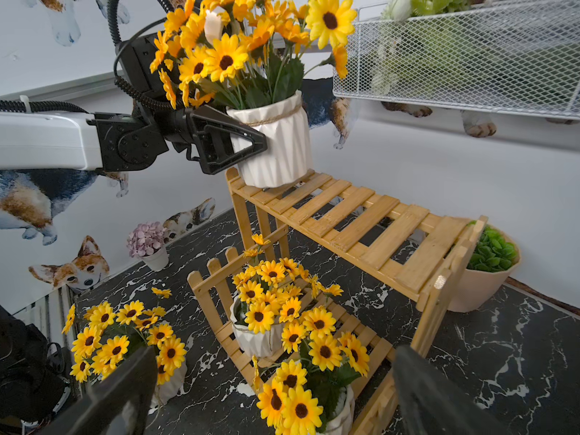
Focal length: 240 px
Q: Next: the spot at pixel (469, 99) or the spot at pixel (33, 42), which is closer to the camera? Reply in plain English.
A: The nearer to the camera, of the spot at pixel (469, 99) and the spot at pixel (33, 42), is the spot at pixel (469, 99).
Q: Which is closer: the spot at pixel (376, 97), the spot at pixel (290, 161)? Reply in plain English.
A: Looking at the spot at pixel (376, 97) and the spot at pixel (290, 161), what sits nearer the lens is the spot at pixel (290, 161).
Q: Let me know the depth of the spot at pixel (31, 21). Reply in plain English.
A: Along the camera's viewing axis, the spot at pixel (31, 21) is 43.5 cm out.
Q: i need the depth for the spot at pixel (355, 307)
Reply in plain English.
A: The photo places the spot at pixel (355, 307) at a depth of 49.7 cm.
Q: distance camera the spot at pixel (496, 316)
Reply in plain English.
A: In this image, the depth of the spot at pixel (496, 316) is roughly 46.2 cm.
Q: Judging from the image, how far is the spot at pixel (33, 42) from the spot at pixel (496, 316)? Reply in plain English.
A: Taking depth into account, the spot at pixel (33, 42) and the spot at pixel (496, 316) are 99.7 cm apart.
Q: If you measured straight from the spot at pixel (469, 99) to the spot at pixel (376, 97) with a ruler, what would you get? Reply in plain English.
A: The real-world distance between the spot at pixel (469, 99) and the spot at pixel (376, 97) is approximately 13.3 cm.
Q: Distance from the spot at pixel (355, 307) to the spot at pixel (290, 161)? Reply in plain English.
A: Measured point to point, the spot at pixel (290, 161) and the spot at pixel (355, 307) are 34.6 cm apart.
